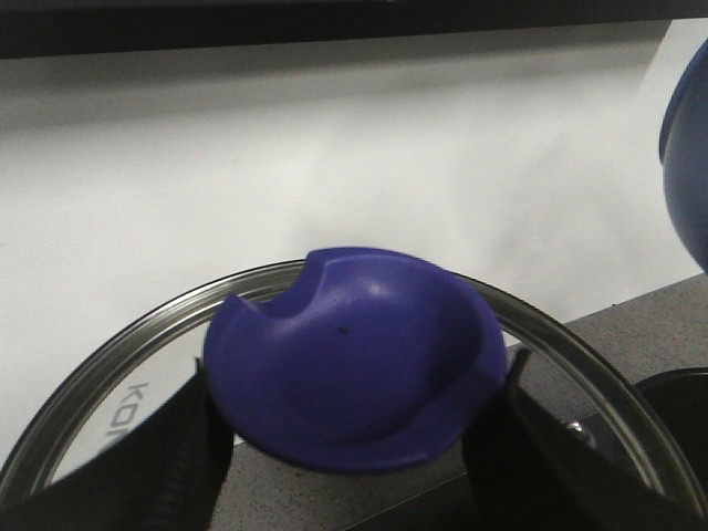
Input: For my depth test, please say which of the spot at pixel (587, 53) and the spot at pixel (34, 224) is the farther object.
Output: The spot at pixel (587, 53) is the farther one.
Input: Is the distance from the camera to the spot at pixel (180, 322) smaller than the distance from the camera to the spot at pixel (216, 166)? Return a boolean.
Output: True
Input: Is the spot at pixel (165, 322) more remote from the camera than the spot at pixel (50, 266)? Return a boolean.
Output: False
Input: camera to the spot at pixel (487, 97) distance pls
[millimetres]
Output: Estimated at 388 millimeters.
